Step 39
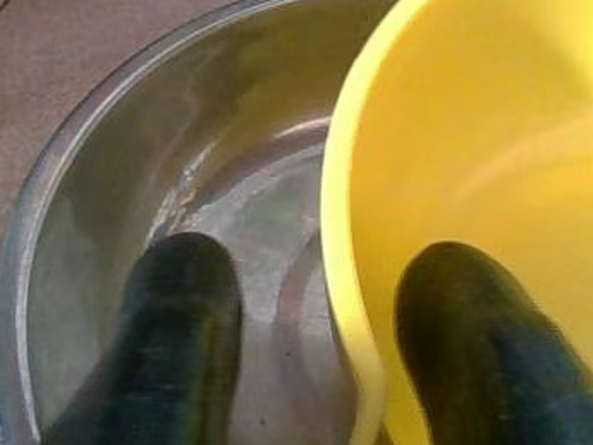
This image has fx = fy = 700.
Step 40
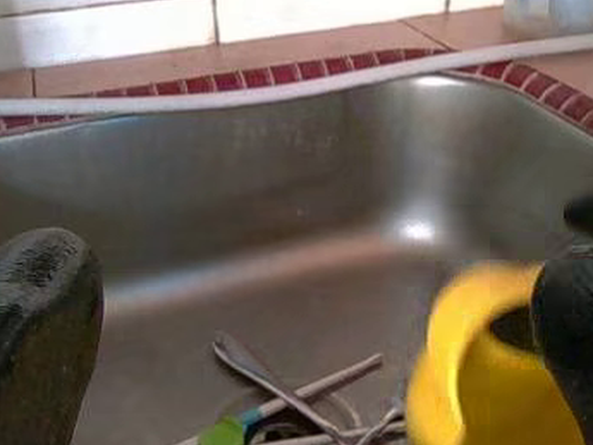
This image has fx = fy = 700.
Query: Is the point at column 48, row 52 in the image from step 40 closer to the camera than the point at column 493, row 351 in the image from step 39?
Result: No.
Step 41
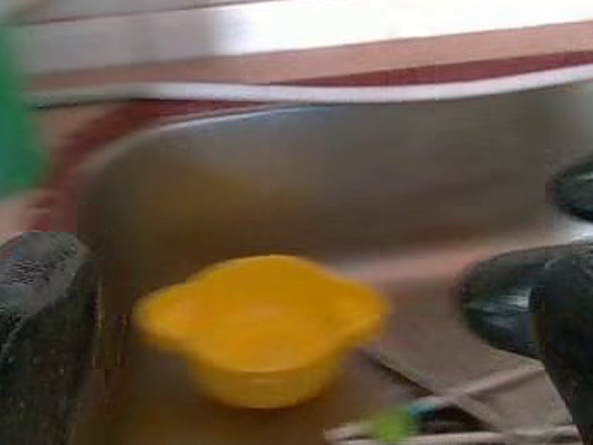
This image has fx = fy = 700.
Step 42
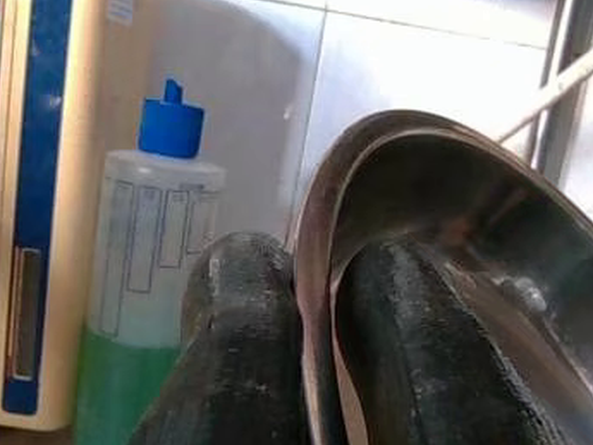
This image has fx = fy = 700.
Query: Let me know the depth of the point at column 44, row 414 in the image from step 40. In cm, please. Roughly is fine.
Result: 8 cm.
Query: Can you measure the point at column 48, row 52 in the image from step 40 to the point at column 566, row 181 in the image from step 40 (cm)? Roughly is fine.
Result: 35 cm.
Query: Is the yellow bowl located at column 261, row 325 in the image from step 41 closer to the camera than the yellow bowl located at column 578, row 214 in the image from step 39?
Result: No.
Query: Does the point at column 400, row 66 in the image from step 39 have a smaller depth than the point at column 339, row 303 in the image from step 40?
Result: Yes.
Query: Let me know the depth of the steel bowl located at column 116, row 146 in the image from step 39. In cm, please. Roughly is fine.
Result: 15 cm.
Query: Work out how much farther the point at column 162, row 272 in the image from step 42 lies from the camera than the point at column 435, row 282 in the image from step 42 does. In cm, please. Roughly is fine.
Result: 24 cm.
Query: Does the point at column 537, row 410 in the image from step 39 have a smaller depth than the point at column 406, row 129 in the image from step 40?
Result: Yes.
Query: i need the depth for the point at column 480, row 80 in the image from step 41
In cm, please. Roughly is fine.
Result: 45 cm.
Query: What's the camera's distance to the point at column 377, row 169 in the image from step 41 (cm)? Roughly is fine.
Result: 47 cm.
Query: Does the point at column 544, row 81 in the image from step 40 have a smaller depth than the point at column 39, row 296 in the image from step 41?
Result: No.
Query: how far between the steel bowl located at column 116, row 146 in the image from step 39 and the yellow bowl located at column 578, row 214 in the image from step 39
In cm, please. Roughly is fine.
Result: 10 cm.
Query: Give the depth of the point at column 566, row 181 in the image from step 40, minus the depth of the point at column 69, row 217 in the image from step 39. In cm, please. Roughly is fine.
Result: 28 cm.
